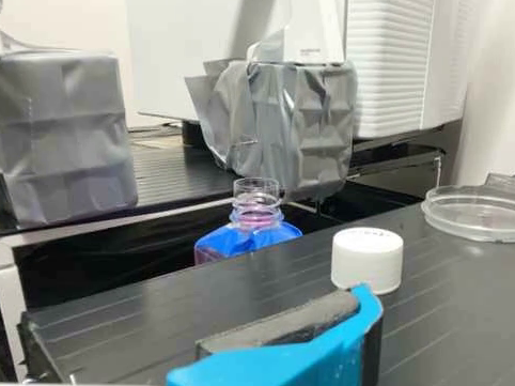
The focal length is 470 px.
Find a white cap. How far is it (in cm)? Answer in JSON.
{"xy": [367, 260], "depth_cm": 24.3}
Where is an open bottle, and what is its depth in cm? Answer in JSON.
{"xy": [251, 224], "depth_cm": 33.6}
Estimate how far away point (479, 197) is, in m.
0.41
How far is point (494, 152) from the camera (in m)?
0.73
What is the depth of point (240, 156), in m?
0.48
